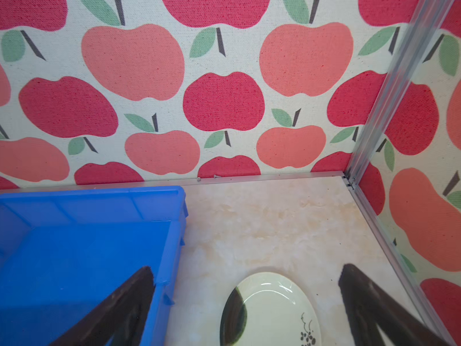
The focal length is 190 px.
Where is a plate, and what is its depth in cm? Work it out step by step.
Position in the image: (269, 315)
Edges: (224, 309), (313, 309)
Span in the image = 313 - 224 = 89 px
Actual span: about 14.4 cm
Depth = focal length * actual span / span in the image = 190 * 14.4 / 89 = 30.7 cm
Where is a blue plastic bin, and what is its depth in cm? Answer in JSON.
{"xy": [56, 248], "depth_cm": 38.3}
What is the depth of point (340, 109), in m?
0.466
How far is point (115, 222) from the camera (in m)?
0.425
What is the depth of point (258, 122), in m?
0.475
